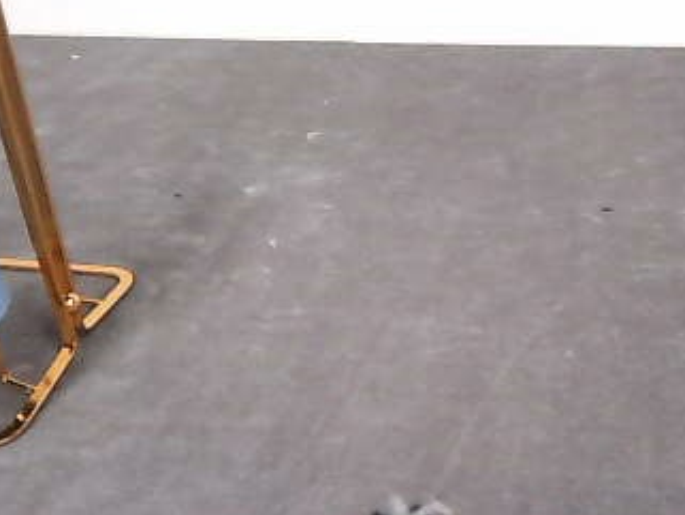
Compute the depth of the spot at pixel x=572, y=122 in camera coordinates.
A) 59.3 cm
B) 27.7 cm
A
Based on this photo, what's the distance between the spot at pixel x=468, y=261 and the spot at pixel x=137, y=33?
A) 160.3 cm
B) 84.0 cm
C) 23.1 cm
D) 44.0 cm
D
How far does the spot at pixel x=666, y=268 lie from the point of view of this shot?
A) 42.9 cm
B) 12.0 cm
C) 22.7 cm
A
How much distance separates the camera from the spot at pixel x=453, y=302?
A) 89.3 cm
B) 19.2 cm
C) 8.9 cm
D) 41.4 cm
D
